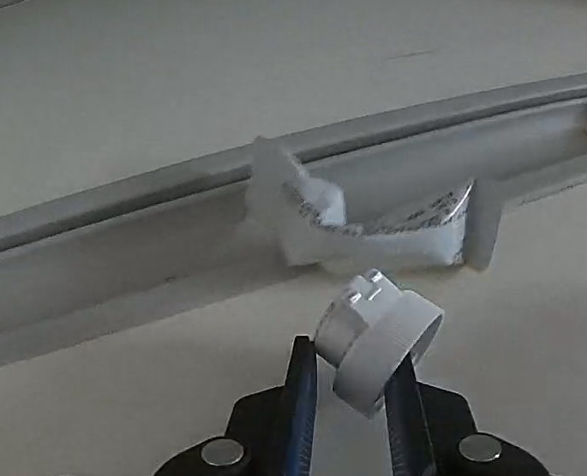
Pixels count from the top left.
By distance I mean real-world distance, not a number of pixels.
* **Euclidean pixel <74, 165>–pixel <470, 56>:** 173 mm
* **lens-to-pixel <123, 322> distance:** 146 mm
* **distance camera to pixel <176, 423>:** 131 mm
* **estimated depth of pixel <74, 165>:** 179 mm
